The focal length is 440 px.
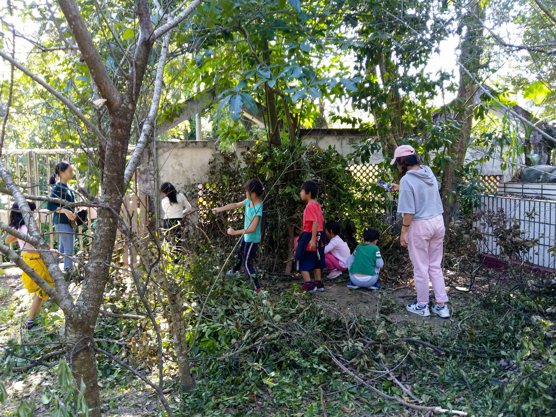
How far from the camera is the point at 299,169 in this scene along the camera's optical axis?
223 inches

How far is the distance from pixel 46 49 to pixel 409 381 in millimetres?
3448

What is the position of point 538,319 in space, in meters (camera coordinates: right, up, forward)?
(2.11, -0.89, 3.58)

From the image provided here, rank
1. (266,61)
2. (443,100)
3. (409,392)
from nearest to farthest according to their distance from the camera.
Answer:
(409,392) → (266,61) → (443,100)

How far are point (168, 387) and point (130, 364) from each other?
64 cm

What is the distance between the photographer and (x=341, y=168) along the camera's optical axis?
611cm

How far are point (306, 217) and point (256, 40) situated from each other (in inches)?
90.1

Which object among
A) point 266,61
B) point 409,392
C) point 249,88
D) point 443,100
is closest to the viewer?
point 409,392

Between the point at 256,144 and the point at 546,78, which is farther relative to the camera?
the point at 256,144

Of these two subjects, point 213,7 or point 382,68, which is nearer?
point 213,7

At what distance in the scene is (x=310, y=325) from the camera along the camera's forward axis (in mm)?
4035

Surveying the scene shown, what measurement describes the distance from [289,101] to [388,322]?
3463 millimetres

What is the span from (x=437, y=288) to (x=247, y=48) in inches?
149

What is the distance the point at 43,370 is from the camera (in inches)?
149

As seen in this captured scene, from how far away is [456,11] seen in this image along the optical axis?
524cm

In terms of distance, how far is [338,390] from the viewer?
3334 millimetres

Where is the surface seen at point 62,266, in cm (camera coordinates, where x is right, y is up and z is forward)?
(-358, -96, 736)

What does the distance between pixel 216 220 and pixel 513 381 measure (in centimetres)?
452

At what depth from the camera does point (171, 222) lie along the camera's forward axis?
20.5ft

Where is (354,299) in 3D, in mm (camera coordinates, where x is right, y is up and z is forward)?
(937, -1114, 5445)

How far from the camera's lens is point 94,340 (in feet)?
8.22

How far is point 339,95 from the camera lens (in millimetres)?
4875
